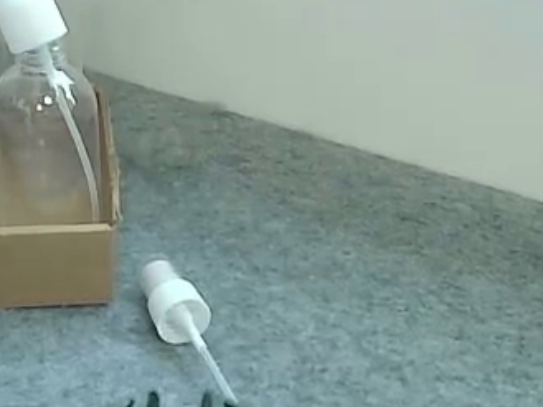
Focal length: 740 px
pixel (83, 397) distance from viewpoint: 27.0 centimetres.
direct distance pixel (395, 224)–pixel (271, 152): 9.8 centimetres.
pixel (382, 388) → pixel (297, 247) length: 10.0 centimetres.
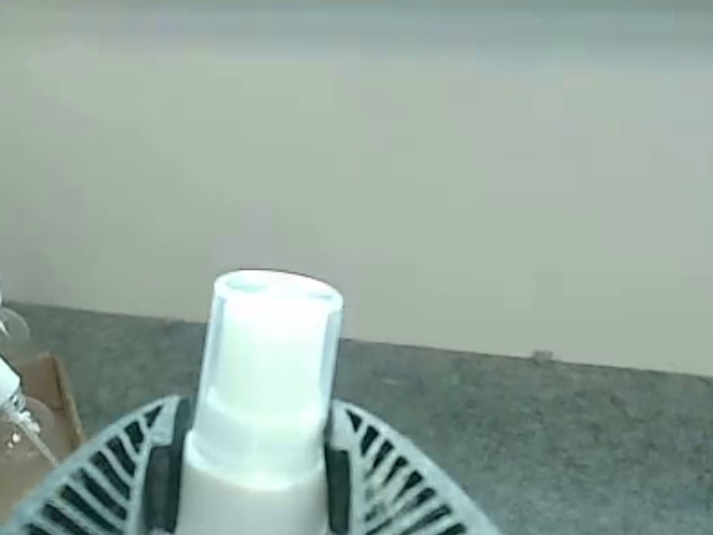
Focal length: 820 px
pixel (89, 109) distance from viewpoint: 52.0 centimetres.
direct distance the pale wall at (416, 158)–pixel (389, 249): 6.7 centimetres.
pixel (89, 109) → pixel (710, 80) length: 36.4 centimetres.
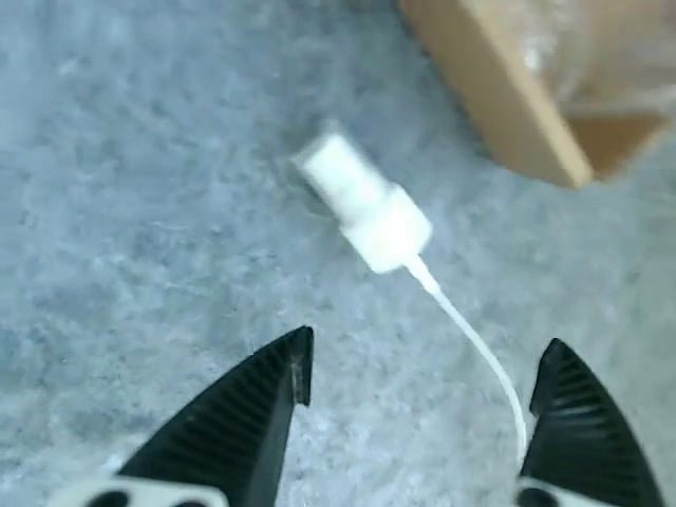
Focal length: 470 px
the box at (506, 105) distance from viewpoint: 12.0 centimetres.
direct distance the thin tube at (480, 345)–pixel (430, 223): 5.2 centimetres.
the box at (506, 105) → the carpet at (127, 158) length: 10.2 centimetres.
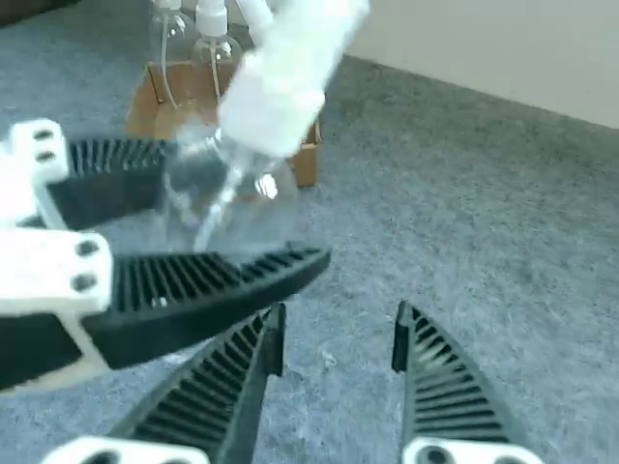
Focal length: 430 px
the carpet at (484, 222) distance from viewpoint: 33.2 centimetres.
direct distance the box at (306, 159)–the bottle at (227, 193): 22.1 centimetres.
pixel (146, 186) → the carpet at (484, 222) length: 26.1 centimetres.
